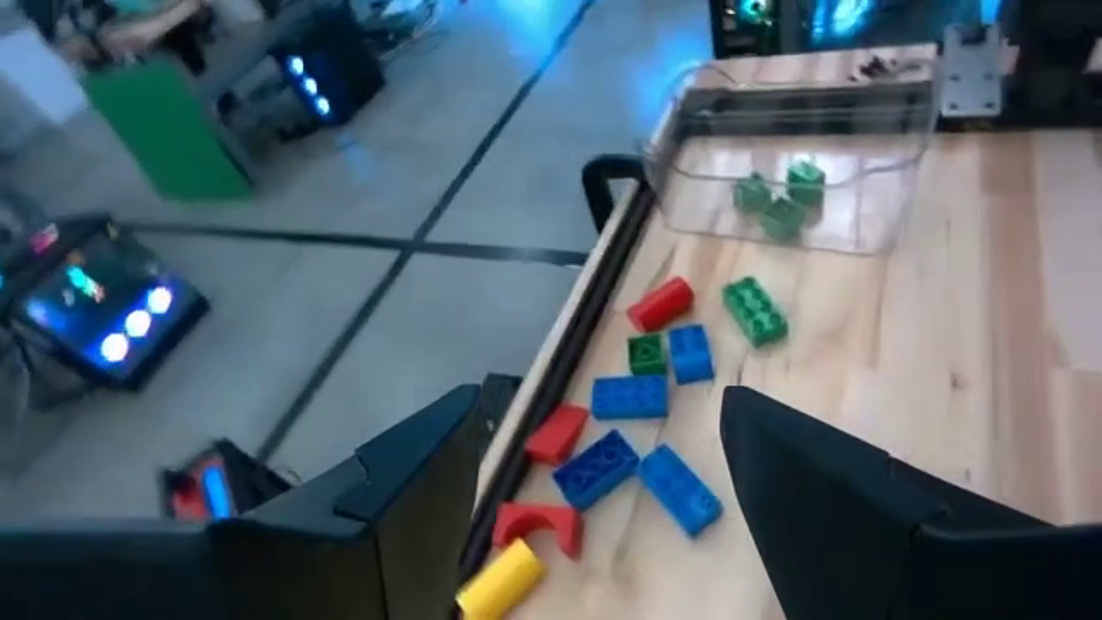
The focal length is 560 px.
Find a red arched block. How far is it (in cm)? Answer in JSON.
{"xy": [522, 517], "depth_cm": 41.7}
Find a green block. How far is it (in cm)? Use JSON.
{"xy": [748, 302], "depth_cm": 49.9}
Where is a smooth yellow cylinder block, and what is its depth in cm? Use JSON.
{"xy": [500, 586], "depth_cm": 39.1}
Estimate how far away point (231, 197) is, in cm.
314.1
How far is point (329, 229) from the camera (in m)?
2.57
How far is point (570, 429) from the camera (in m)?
0.47
